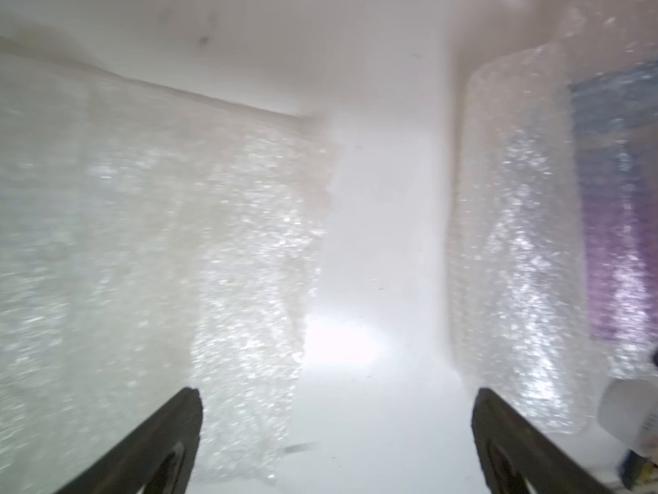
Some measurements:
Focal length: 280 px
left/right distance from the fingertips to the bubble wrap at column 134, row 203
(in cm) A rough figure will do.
Left by 14 centimetres
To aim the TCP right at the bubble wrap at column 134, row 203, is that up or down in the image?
Up
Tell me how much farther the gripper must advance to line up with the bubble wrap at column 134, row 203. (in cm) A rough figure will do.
About 12 centimetres
